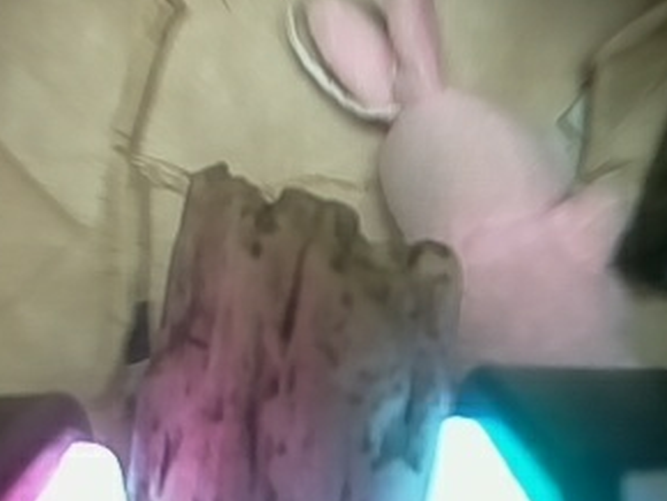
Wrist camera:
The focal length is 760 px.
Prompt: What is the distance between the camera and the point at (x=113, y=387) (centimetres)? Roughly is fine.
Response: The depth is 18 centimetres.

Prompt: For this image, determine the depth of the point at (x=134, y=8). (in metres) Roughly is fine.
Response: 0.17 metres from the camera.

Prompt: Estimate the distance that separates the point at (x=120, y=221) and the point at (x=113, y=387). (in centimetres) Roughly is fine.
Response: Roughly 4 centimetres in a straight line.

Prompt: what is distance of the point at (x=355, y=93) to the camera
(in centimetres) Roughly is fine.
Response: 18 centimetres from the camera.

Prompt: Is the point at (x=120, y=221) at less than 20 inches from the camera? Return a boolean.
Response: True

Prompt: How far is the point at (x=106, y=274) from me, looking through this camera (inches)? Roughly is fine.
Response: The camera is 7 inches from the point at (x=106, y=274).

